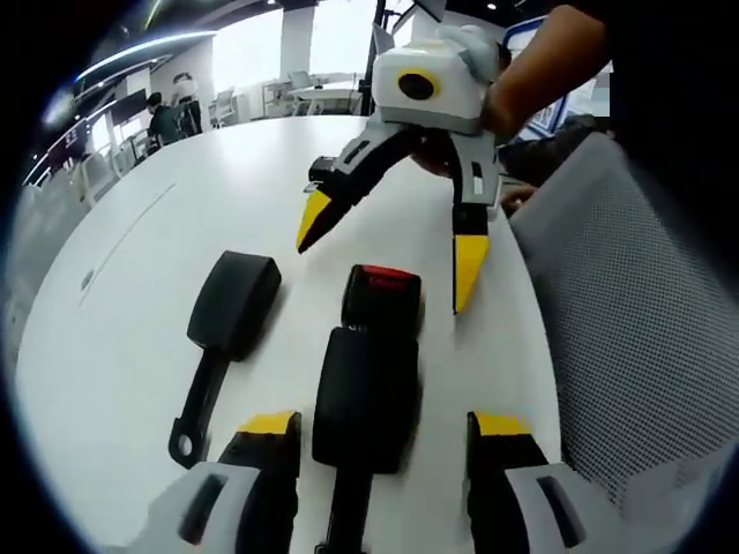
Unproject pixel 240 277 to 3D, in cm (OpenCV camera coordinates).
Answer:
(-9.4, -1.1, 14.7)

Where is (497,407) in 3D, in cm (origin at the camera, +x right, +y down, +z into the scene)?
(8.0, 7.9, 14.0)

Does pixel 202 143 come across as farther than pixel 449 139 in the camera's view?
Yes

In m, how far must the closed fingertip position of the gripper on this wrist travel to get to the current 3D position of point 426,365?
0.050

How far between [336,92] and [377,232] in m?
1.988

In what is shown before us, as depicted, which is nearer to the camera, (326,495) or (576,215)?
(326,495)

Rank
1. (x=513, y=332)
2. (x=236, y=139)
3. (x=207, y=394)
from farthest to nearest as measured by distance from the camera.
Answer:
1. (x=236, y=139)
2. (x=513, y=332)
3. (x=207, y=394)

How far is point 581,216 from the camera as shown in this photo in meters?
0.177

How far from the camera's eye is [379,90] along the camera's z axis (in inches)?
4.93

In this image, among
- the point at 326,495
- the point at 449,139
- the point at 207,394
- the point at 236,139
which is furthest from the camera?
the point at 236,139

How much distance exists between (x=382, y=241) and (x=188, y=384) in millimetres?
201

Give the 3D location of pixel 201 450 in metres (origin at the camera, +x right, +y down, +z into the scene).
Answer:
(-0.112, 0.099, 0.098)

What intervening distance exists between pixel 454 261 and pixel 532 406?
12.4 centimetres

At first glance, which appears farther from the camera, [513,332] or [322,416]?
[513,332]

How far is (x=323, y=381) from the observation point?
117mm

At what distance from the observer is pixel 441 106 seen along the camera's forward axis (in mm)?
121

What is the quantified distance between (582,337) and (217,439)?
0.285 meters

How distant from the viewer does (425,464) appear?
0.383 feet

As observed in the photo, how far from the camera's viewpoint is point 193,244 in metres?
0.199

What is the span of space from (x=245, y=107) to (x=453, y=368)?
4985 millimetres

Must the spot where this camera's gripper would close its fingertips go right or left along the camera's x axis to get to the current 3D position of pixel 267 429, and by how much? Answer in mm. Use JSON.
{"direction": "left", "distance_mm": 49}

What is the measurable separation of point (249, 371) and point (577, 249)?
0.972 ft

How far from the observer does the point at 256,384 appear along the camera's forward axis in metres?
0.134

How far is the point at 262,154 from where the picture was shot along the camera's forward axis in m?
0.347

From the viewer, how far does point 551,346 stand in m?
0.183

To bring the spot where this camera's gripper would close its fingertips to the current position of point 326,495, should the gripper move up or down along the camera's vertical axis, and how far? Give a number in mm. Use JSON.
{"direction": "down", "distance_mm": 55}

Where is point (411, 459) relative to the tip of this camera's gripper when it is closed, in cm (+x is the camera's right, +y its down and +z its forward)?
(1.5, 3.9, 0.3)
